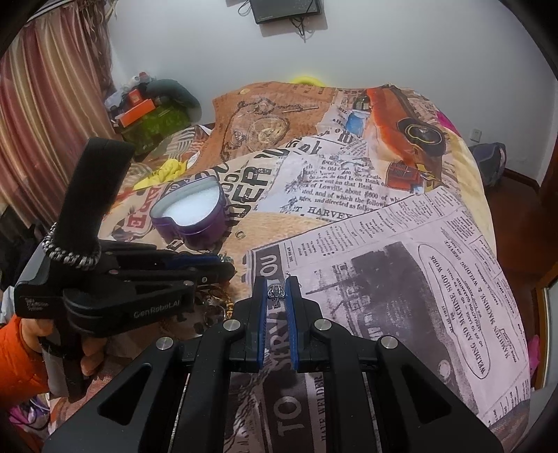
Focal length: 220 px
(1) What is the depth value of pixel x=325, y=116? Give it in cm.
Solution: 47.3 centimeters.
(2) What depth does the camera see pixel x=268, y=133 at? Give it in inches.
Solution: 21.6 inches.
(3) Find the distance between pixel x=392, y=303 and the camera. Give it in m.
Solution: 0.138 meters.
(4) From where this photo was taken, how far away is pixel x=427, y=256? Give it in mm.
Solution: 154 millimeters.
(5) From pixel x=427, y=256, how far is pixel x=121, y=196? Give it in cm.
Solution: 56.4 centimeters.
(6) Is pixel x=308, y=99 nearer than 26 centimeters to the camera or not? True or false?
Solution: False.
